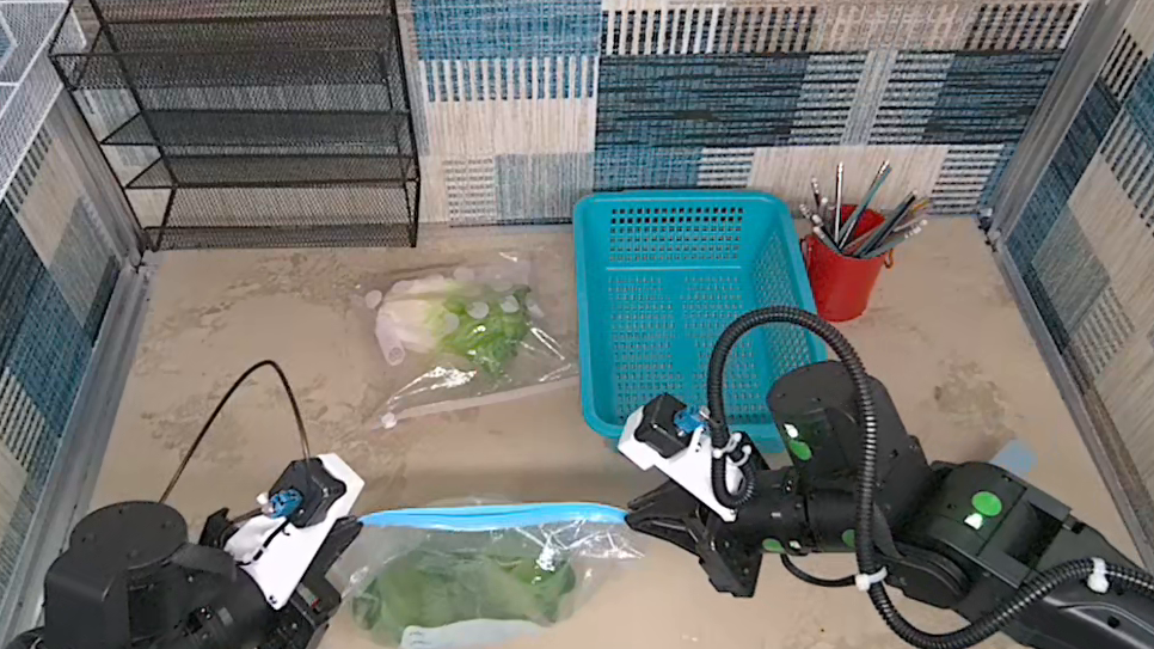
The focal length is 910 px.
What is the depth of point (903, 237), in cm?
102.1
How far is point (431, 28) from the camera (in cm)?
103.9
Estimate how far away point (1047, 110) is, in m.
1.100
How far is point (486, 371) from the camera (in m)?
1.022
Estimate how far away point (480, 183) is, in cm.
121.5
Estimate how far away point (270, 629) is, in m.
0.558
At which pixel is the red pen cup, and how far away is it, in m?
(847, 277), 1.094 m
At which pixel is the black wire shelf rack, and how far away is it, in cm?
(292, 90), 110.0 cm
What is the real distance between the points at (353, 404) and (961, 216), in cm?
86.6
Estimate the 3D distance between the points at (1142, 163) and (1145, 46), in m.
0.125
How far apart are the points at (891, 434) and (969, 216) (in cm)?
84.6
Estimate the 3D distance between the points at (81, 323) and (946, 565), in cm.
103.7
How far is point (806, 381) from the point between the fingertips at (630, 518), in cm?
20.2
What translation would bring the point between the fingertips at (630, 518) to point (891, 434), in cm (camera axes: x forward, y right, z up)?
-16.4, 13.8, 8.6
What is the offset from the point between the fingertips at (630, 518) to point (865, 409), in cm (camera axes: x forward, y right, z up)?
-17.9, 11.7, 10.2
